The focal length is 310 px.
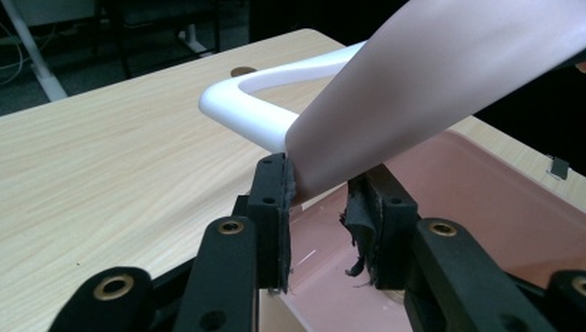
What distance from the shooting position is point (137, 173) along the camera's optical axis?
1.184 ft

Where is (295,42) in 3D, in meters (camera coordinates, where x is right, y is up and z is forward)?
(0.006, 0.261, 0.649)

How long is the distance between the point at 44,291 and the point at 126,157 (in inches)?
6.45

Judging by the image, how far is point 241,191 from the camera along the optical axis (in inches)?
14.23

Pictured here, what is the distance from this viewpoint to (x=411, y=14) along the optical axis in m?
0.066

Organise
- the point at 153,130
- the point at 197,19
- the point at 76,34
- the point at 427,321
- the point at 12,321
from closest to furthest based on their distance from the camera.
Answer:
the point at 427,321, the point at 12,321, the point at 153,130, the point at 197,19, the point at 76,34

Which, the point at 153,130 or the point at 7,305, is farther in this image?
the point at 153,130

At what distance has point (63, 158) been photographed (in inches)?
14.29

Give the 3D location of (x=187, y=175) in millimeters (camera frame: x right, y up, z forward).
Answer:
(-126, -12, 368)

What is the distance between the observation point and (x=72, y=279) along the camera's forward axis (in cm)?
27.1

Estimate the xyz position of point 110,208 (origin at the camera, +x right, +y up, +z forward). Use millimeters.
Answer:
(-193, -45, 324)

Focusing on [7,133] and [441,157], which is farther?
[7,133]

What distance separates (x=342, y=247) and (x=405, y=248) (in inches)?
9.74

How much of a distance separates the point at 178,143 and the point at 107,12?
3.236 ft

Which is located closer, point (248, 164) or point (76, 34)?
point (248, 164)

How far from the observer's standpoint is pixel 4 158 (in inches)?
13.88

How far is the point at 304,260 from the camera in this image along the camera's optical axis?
29.5cm

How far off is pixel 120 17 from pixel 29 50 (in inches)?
22.03

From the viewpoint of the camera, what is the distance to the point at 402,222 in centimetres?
7.7

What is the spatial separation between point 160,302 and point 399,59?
71 millimetres

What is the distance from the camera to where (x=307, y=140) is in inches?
3.74

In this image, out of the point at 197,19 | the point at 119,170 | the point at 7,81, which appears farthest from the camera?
the point at 7,81
